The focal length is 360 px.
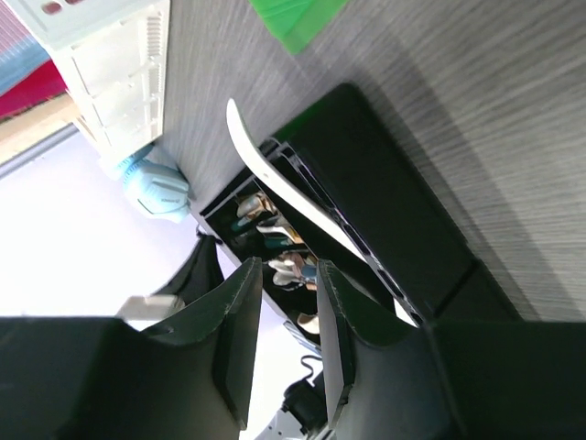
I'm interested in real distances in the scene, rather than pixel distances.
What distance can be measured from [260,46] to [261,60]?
10 millimetres

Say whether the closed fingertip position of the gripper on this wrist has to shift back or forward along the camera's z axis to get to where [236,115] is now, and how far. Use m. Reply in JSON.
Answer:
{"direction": "forward", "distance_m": 0.023}

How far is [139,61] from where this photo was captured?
0.986ft

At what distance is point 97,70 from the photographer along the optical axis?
267 millimetres

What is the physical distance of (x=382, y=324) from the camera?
78 millimetres

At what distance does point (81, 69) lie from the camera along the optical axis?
252mm

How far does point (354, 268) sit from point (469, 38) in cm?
16.2

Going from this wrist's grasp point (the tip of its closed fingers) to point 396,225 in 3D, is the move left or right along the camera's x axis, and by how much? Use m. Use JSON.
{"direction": "right", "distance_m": 0.052}

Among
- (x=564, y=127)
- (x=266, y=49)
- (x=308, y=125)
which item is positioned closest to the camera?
(x=564, y=127)

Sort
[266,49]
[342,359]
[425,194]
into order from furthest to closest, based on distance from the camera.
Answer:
[266,49] > [425,194] > [342,359]

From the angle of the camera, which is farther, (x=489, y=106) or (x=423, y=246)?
(x=423, y=246)

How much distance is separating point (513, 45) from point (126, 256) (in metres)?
0.905

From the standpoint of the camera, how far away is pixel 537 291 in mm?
177

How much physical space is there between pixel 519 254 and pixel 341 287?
11.3 cm

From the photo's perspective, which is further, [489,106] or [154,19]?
[154,19]

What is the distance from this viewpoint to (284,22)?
0.180 meters

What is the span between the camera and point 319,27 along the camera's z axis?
0.167 meters

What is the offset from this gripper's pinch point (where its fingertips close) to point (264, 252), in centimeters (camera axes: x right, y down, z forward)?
(-3.8, 2.6, 33.3)

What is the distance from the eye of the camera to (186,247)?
913 millimetres

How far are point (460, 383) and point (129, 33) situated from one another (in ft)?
0.980

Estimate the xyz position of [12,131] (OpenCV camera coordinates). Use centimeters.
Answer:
(-23.8, -7.4, 29.9)

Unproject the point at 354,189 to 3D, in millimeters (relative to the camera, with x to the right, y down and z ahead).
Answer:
(28, -14, 165)

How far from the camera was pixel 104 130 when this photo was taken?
1.242ft

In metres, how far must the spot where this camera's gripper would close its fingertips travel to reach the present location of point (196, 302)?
0.060

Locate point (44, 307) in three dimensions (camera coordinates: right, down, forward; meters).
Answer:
(-0.566, 0.199, 0.803)

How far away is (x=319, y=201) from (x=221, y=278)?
0.715ft

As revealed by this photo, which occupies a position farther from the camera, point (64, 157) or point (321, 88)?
point (64, 157)
